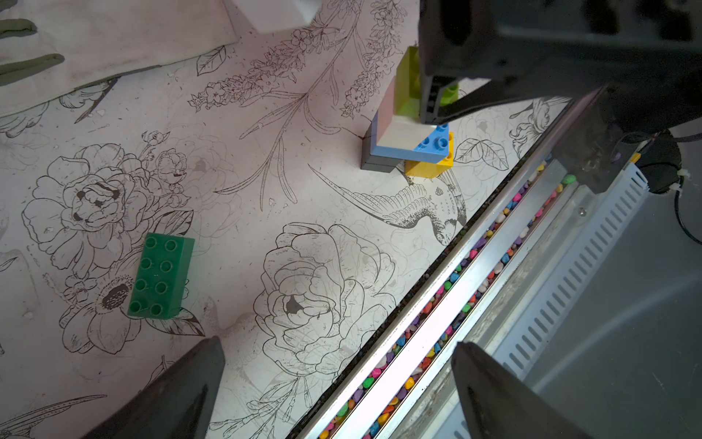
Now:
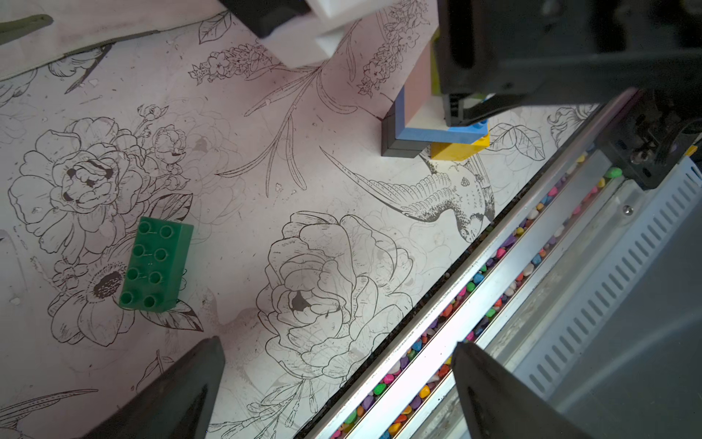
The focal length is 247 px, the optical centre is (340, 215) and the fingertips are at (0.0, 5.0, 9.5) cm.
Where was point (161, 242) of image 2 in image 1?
[166, 255]
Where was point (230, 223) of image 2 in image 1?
[228, 235]
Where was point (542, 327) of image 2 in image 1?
[512, 319]
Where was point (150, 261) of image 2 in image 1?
[156, 273]
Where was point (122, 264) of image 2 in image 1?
[129, 277]
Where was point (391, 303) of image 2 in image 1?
[376, 303]
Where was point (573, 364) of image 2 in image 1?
[542, 351]
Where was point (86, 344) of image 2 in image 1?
[95, 352]
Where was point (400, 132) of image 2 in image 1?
[373, 149]
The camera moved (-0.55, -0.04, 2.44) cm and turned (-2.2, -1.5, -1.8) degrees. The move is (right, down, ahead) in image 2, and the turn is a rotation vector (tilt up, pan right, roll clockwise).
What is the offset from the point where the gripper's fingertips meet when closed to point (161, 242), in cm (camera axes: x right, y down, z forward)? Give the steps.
Match in image 1: (166, 255)
Lens distortion: small
Corrected for the turn = (166, 255) rotated by (2.2, 1.5, 1.8) degrees = (175, 239)
Disparity in x = 175 − 161 = 14 px
Pixels from centre = 175 − 340 = -165 px
Depth = (focal length × move right − pixels from centre × move ahead) / disparity = (247 × (-0.55) − (-165) × 2.44) / 14 = (-135.85 − (-402.6)) / 14 = 266.75 / 14 = 19.1 cm
Right of the camera ≈ -13.8 cm
Down from the camera ≈ 1.9 cm
Offset = (right, down, depth) − fingertips = (-13.8, 1.9, 19.1) − (0.0, 5.0, 9.5) = (-13.8, -3.1, 9.6) cm
Between the fingers? no
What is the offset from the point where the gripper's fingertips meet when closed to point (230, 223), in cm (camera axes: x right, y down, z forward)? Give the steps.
Match in image 1: (228, 235)
Lens distortion: small
Corrected for the turn = (228, 235) rotated by (2.2, 1.5, 1.8) degrees = (236, 222)
Disparity in x = 236 − 230 = 6 px, too small to triangulate
Depth by eye ≈ 20.9 cm
Right of the camera = (x − centre x) × depth / focal length = (230 − 340) × 20.9 / 247 = -9.3 cm
Down from the camera = (y − centre y) × depth / focal length = (223 − 215) × 20.9 / 247 = 0.7 cm
Offset = (right, down, depth) − fingertips = (-9.3, 0.7, 20.9) − (0.0, 5.0, 9.5) = (-9.3, -4.3, 11.4) cm
Between the fingers? no
